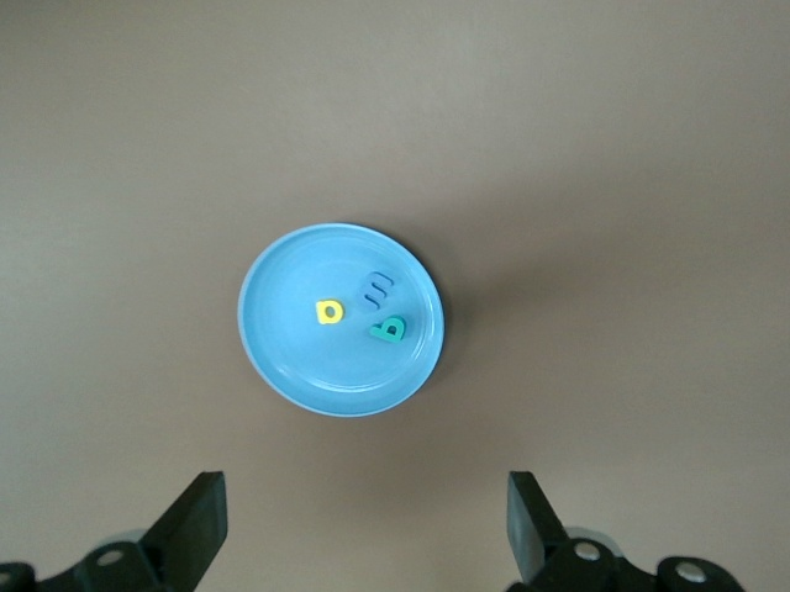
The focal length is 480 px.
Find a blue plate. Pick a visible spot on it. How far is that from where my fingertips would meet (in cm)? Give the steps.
Where the fingertips would meet: pixel (368, 482), depth ≈ 16.4 cm
Blue plate: pixel (341, 320), depth ≈ 47.4 cm
Forward = object depth − fingertip depth = 47.4 − 16.4 = 31.0 cm
Right of the fingertips ≈ -4.7 cm
Down from the fingertips ≈ -4.4 cm
Total distance = √(forward² + right² + down²) = √(31.0² + (-4.7)² + (-4.4)²) = 31.7 cm
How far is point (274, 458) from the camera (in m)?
0.541
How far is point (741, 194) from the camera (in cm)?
41.8
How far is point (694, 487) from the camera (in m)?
0.511
